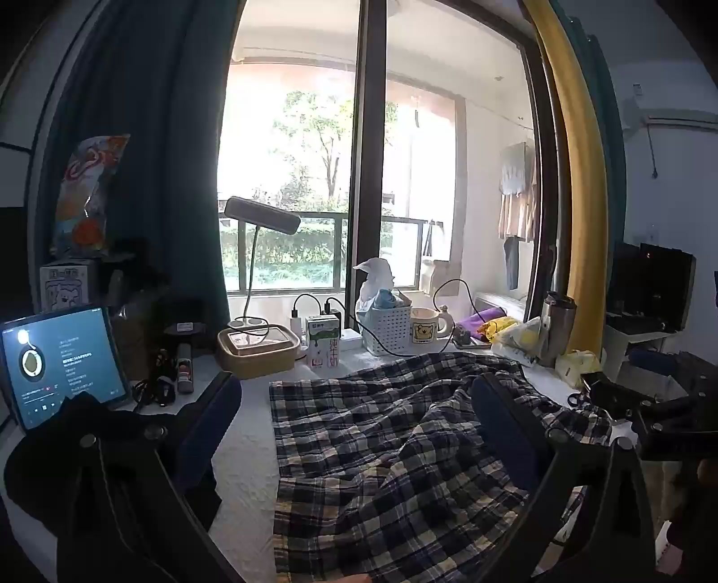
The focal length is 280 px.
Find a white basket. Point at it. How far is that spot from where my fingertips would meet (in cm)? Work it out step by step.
Where the fingertips would meet: pixel (354, 367), depth ≈ 13.1 cm
White basket: pixel (390, 324), depth ≈ 62.6 cm
Forward = object depth − fingertip depth = 62.6 − 13.1 = 49.5 cm
Right of the fingertips ≈ 8.1 cm
Down from the fingertips ≈ 3.2 cm
Straight-line distance = √(forward² + right² + down²) = √(49.5² + 8.1² + 3.2²) = 50.3 cm
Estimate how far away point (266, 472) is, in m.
0.28
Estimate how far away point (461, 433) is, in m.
0.31
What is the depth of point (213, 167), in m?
0.45
